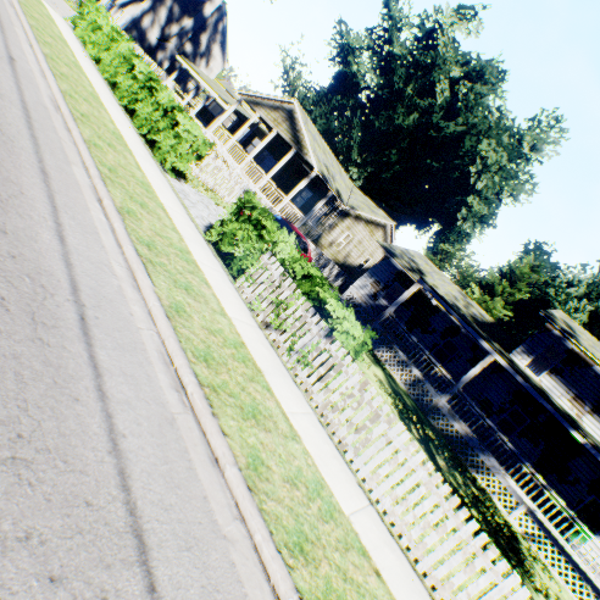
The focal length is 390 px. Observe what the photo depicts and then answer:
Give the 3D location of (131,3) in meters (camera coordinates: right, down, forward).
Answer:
(-18.10, -31.98, 40.23)

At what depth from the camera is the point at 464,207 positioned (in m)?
48.2

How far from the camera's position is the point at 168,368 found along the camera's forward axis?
5203 millimetres

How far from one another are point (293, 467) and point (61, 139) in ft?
25.2

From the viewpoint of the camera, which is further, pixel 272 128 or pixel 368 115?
pixel 368 115

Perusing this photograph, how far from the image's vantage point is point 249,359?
710 centimetres

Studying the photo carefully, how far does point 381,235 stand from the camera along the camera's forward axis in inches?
1245

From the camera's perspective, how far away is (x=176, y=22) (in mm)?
40494

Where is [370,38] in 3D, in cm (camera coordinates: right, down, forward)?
(1055, -3932, 5510)

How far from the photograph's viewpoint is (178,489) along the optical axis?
12.9 feet

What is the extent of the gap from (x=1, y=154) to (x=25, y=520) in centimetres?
527

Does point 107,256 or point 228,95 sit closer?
point 107,256

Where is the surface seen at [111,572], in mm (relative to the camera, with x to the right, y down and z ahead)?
(-1302, 1878, 2938)

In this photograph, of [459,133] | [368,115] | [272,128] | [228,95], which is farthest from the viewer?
[368,115]

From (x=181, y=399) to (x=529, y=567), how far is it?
13.8 metres

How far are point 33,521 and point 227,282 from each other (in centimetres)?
680

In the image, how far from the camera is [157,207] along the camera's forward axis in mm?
9211

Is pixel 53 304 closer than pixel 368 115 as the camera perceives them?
Yes

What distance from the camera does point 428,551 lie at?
7.51 meters

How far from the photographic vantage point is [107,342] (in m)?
4.63

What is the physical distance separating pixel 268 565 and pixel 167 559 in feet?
3.84

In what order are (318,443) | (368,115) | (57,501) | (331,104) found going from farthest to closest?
1. (368,115)
2. (331,104)
3. (318,443)
4. (57,501)

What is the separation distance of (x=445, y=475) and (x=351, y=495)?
818 cm
